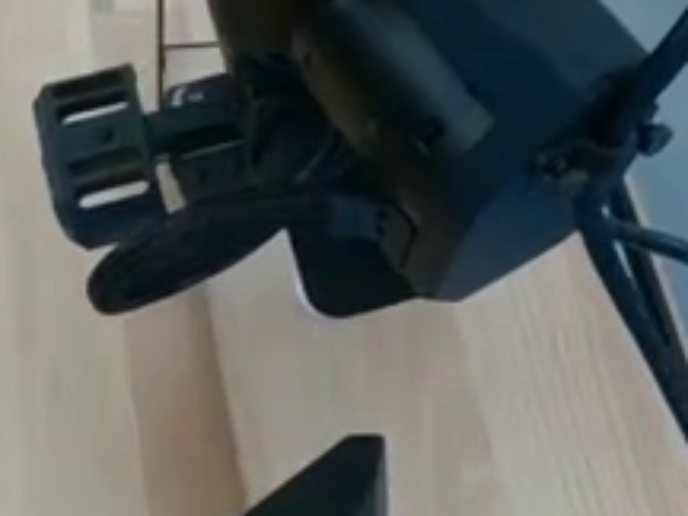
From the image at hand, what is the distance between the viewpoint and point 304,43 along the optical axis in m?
0.230

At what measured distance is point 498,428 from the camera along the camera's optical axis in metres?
0.435

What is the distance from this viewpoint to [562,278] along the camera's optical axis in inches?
18.77

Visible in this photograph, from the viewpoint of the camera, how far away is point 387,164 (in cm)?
21.8

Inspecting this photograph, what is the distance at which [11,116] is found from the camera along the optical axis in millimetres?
524

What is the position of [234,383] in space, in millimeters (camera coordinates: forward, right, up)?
(428, -44, -52)

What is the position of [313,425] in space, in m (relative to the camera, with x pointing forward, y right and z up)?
(0.424, -0.011, -0.069)

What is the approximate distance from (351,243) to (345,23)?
0.080m

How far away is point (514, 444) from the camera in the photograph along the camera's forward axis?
1.416 ft

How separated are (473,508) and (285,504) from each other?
34.5 cm

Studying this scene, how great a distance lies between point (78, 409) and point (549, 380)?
0.207 metres

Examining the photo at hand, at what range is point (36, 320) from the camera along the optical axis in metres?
0.475

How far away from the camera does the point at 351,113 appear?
0.222m

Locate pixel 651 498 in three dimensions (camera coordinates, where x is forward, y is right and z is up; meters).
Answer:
(0.429, 0.133, -0.104)

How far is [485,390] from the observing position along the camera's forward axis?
0.442m

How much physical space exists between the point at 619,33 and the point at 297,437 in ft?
0.852

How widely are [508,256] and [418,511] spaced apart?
208 millimetres

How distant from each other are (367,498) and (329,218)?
0.185 meters
